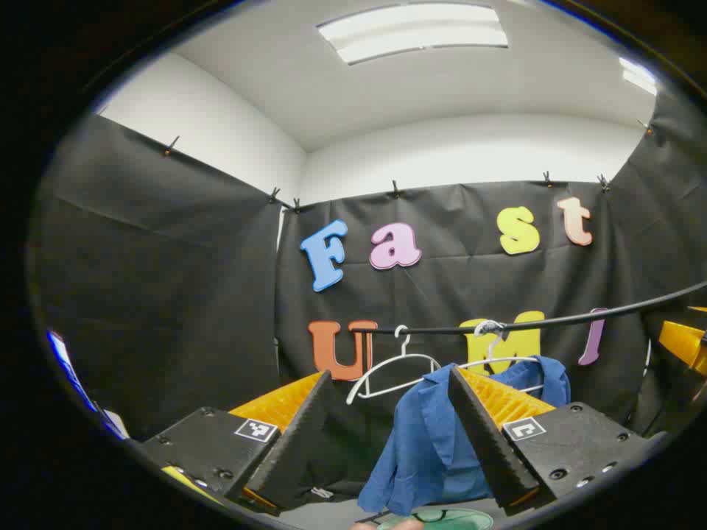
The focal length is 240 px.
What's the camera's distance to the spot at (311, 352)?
~881 mm
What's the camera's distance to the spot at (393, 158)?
~1847 mm
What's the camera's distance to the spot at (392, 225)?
~963 mm
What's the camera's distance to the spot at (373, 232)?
~984 mm
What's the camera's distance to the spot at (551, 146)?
~1210 mm
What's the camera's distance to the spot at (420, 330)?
~488 mm
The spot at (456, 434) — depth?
~263 mm
